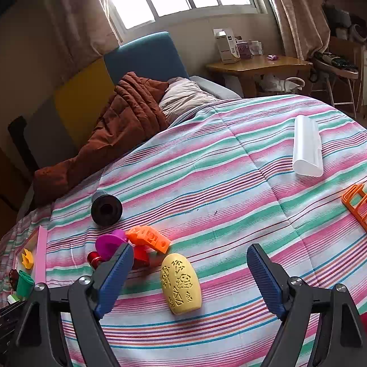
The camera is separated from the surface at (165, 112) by 52 cm.
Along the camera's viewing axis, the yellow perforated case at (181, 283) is 16 cm out.
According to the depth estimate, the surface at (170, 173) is 33 cm from the camera.
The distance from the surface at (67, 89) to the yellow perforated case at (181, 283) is 107 cm.
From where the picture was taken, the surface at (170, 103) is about 54 cm away.
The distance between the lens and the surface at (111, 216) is 28 cm.
